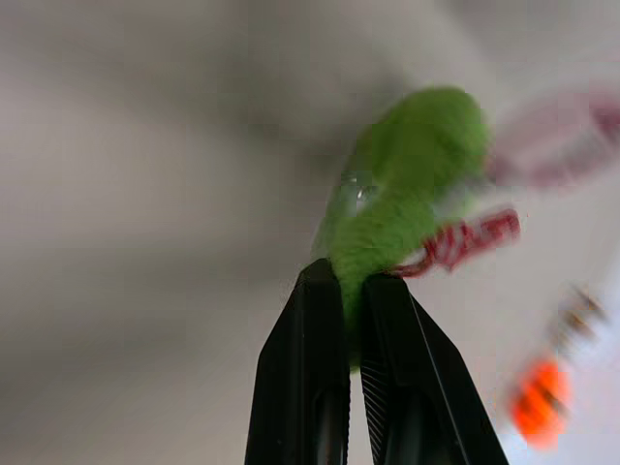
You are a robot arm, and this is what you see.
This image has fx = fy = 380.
<question>Let me know the depth of the green plush keychain at x=408, y=185.</question>
<answer>about 9 centimetres</answer>
<question>Let me know the depth of the spot at x=410, y=370.</question>
<answer>about 6 centimetres</answer>
<question>Let me know the depth of the spot at x=325, y=268.</question>
<answer>about 8 centimetres</answer>
<question>Let me know the depth of the spot at x=386, y=331.</question>
<answer>about 7 centimetres</answer>
<question>Let me know the depth of the spot at x=391, y=430.</question>
<answer>about 7 centimetres</answer>
<question>Let me know the depth of the spot at x=327, y=270.</question>
<answer>about 8 centimetres</answer>
<question>Any idea how far the spot at x=374, y=434 is from the green plush keychain at x=408, y=185?</question>
<answer>about 5 centimetres</answer>
